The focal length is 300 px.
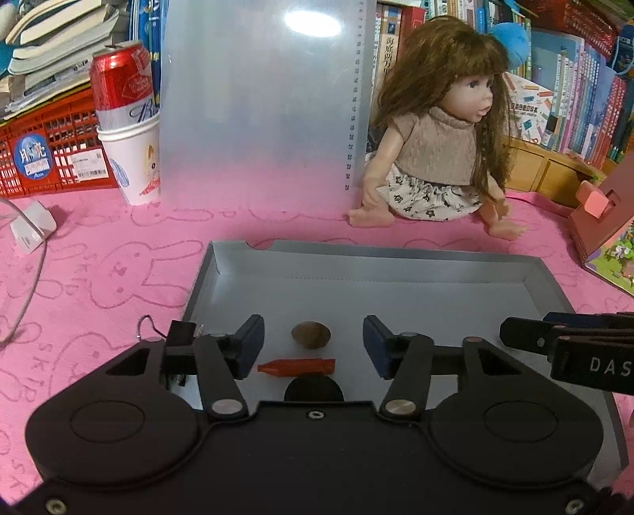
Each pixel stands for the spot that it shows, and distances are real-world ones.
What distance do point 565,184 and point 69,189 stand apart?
2.695ft

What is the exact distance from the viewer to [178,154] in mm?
283

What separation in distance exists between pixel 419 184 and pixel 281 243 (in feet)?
0.64

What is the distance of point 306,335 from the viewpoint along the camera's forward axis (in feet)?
0.59

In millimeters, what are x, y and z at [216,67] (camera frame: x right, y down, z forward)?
(-103, -190, 253)

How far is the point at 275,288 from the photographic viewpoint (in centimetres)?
21.8

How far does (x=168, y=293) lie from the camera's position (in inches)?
8.35

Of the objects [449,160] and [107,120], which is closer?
[107,120]

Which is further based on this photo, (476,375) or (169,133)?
(169,133)

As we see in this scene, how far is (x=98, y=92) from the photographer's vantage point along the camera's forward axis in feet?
0.65

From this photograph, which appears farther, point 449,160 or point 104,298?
point 449,160

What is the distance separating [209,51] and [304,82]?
0.11 m

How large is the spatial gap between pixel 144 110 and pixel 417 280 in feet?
1.01

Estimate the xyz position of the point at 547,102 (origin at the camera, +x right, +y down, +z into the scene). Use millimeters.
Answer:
(362, -230, 312)

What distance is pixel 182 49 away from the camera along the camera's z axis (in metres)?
0.24

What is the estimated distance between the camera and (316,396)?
0.15m

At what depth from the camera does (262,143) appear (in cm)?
28.8

